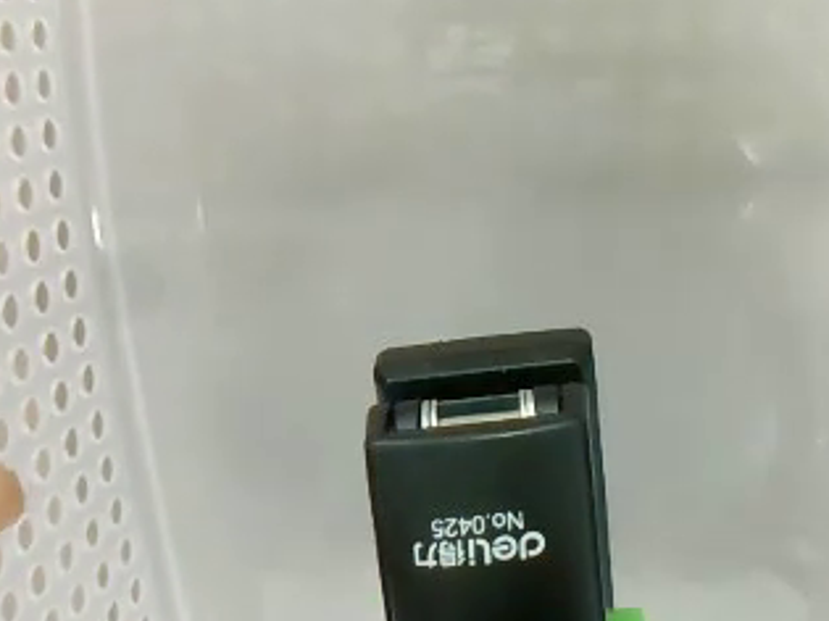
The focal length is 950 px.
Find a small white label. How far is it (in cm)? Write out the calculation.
Position in the image: (488, 540)
Edges: (415, 547), (543, 534)
Size in pixels = sqrt((543 - 415)^2 + (547 - 534)^2) = 129 px
Real size ≈ 1.5 cm
Distance = focal length * real size / size in pixels = 950 * 1.5 / 129 = 11.0 cm
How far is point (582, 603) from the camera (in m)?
0.11
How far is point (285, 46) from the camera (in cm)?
19.8
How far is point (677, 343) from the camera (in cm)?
21.0
